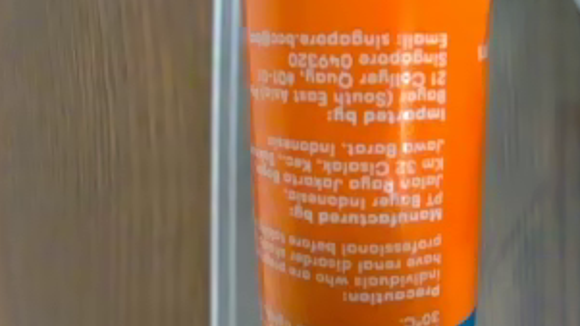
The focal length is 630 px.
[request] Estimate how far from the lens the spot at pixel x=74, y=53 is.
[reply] About 27.2 centimetres.
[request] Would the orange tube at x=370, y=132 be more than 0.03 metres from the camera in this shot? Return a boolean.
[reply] True
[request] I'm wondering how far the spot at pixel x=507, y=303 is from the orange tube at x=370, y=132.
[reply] It comes to 13.7 centimetres.
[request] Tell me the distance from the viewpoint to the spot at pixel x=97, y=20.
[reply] Depth: 26.5 centimetres.
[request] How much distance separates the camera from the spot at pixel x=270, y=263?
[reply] Roughly 7.5 centimetres.
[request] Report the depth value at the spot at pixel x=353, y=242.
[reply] Looks like 6.7 centimetres.
